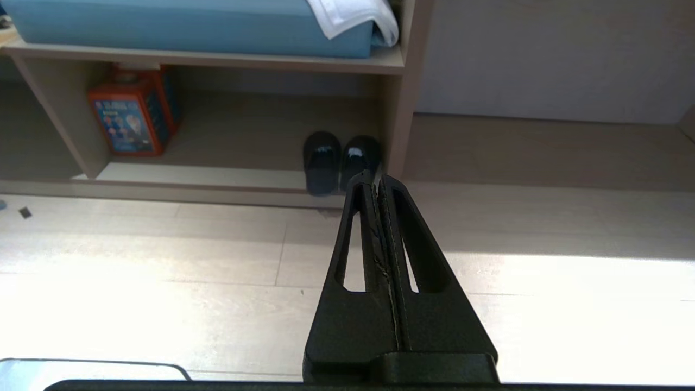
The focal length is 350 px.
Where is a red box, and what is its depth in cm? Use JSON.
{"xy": [126, 106], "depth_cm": 90.7}
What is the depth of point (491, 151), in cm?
121.3
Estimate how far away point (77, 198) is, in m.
0.979
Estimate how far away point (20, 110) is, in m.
1.120
